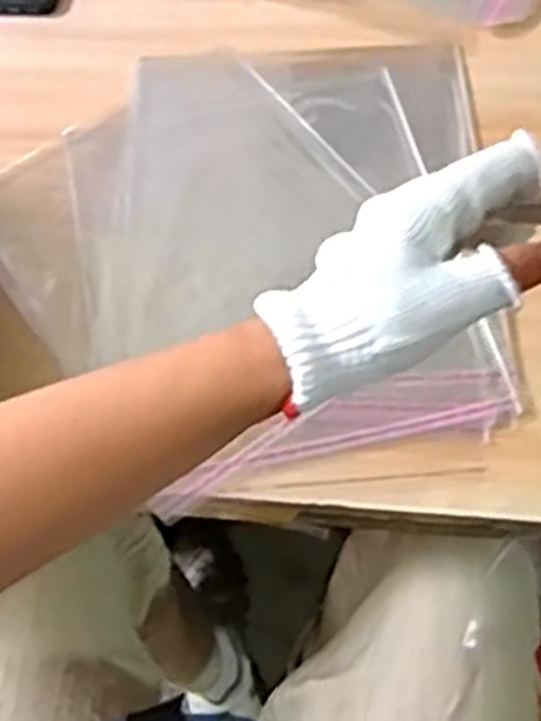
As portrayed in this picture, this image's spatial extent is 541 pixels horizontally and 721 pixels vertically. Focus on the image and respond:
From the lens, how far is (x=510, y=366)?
2.167ft

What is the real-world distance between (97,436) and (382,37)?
0.576 m

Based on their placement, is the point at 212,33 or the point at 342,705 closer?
the point at 342,705

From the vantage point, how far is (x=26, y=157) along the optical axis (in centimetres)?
75.2

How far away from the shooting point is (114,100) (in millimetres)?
778

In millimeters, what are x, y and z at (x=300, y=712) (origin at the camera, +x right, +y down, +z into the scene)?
(21, 249, 670)

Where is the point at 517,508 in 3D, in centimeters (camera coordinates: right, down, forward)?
(16.6, 9.8, 62.6)

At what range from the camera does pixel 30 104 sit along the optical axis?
0.773 meters

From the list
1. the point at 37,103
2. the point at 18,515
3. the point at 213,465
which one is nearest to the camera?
the point at 18,515

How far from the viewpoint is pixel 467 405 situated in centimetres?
65.2

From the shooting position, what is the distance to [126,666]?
68.6 centimetres

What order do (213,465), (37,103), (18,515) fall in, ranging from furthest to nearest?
(37,103) → (213,465) → (18,515)

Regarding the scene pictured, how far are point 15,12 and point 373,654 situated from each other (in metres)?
0.638

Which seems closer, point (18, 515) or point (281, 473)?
point (18, 515)

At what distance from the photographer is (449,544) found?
27.05 inches

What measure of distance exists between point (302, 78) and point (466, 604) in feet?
1.492

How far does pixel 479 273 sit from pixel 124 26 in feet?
1.908

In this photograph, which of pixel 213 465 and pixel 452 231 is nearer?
pixel 452 231

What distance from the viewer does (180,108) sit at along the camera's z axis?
2.545 ft

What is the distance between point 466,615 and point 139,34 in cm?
56.5

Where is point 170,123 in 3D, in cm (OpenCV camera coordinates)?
(-8.7, -20.7, 76.9)

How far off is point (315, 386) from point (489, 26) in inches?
22.35

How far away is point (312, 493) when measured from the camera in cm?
63.2
